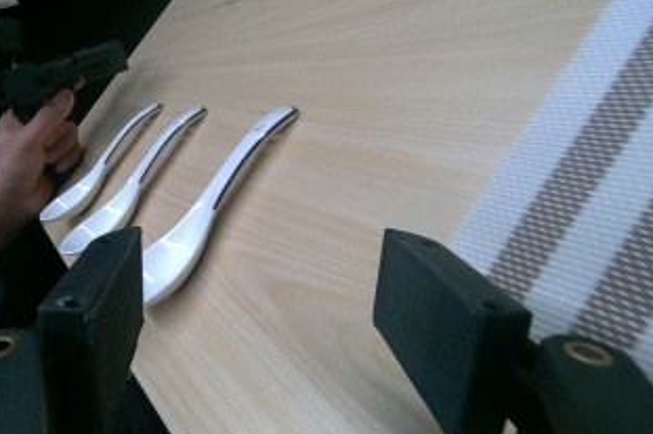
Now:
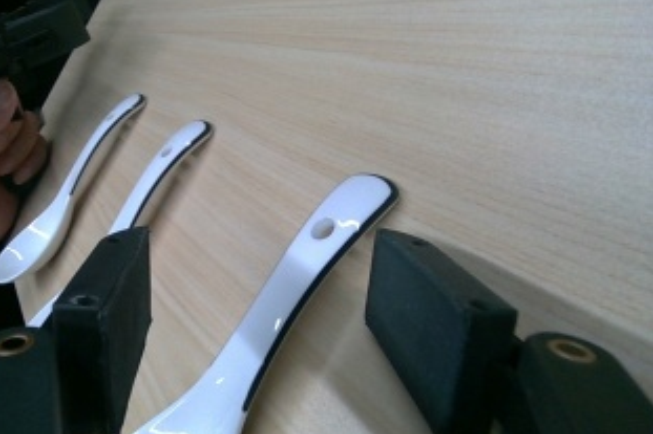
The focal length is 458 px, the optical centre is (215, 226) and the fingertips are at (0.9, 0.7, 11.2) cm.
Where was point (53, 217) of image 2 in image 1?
[90, 178]
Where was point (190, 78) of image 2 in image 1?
[194, 89]
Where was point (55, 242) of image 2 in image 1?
[90, 194]
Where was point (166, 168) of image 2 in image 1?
[173, 133]
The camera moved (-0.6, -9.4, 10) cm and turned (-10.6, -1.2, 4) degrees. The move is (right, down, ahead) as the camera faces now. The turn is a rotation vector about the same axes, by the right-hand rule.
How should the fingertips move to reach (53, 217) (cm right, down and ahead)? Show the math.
In image 1: (90, 178)
Lens distortion: small
Corrected for the turn = (90, 178) rotated by (10.6, 1.2, -4) degrees = (90, 99)
Disparity in y = 99 - 217 = -118 px
Pixels from centre = 99 - 226 = -127 px
Depth = (focal length * move down - pixels from centre * move ahead) / disparity = (458 * (-9.4) - (-127) * 10) / (-118) = (-4305.2 - (-1270)) / (-118) = -3035.2 / (-118) = 25.7 cm
Right of the camera = (x - centre x) * depth / focal length = (53 - 215) * 25.7 / 458 = -9.1 cm
Down from the camera = (y - centre y) * depth / focal length = (217 - 226) * 25.7 / 458 = -0.5 cm
Offset = (right, down, depth) - fingertips = (-9.1, -0.5, 25.7) - (0.9, 0.7, 11.2) = (-10.0, -1.2, 14.5) cm
Is that point where the fingertips would close? no
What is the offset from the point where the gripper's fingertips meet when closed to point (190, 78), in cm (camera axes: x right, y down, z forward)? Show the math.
In image 1: (194, 89)
Lens distortion: small
Corrected for the turn = (194, 89) rotated by (10.6, 1.2, -4) degrees = (189, -8)
Disparity in y = -8 - 78 = -86 px
Pixels from centre = -8 - 226 = -234 px
Depth = (focal length * move down - pixels from centre * move ahead) / disparity = (458 * (-9.4) - (-234) * 10) / (-86) = (-4305.2 - (-2340)) / (-86) = -1965.2 / (-86) = 22.9 cm
Right of the camera = (x - centre x) * depth / focal length = (190 - 215) * 22.9 / 458 = -1.2 cm
Down from the camera = (y - centre y) * depth / focal length = (78 - 226) * 22.9 / 458 = -7.4 cm
Offset = (right, down, depth) - fingertips = (-1.2, -7.4, 22.9) - (0.9, 0.7, 11.2) = (-2.1, -8.1, 11.7) cm
Is that point where the fingertips would close? no
